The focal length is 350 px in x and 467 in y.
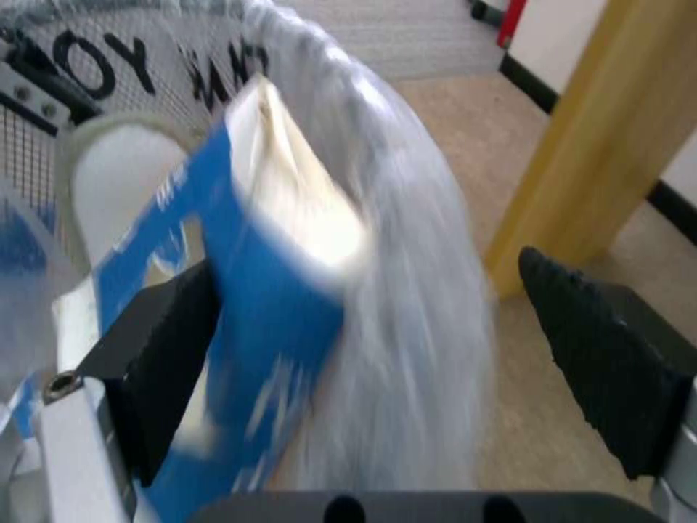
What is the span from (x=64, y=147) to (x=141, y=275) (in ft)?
0.305

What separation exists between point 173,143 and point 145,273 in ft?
0.266

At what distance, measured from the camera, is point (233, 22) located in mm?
142

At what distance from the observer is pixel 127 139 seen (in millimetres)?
175

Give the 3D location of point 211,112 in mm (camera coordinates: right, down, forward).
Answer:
(-67, -54, 171)

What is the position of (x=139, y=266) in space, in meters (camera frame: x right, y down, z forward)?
(-0.073, 0.002, 0.121)

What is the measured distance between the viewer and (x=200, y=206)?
0.112 meters

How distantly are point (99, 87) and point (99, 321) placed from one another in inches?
3.62

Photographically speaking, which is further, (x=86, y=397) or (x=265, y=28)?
(x=265, y=28)

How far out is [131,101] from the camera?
0.170 m

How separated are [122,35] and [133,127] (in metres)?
0.032

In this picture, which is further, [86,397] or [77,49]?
[77,49]

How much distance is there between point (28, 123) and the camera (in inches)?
6.27

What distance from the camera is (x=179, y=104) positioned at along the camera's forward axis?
17.1cm

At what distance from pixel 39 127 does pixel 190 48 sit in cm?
7.7

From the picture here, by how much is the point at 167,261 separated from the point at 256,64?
0.235ft

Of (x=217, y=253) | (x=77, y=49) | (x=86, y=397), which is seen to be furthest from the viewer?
(x=77, y=49)

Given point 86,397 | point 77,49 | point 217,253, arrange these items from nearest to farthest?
1. point 86,397
2. point 217,253
3. point 77,49

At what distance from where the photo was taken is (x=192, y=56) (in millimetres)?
157

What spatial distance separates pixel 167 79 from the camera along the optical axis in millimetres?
166

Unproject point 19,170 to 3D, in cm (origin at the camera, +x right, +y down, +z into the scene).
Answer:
(-15.4, -3.2, 16.3)

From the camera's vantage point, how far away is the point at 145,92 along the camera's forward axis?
0.555 ft
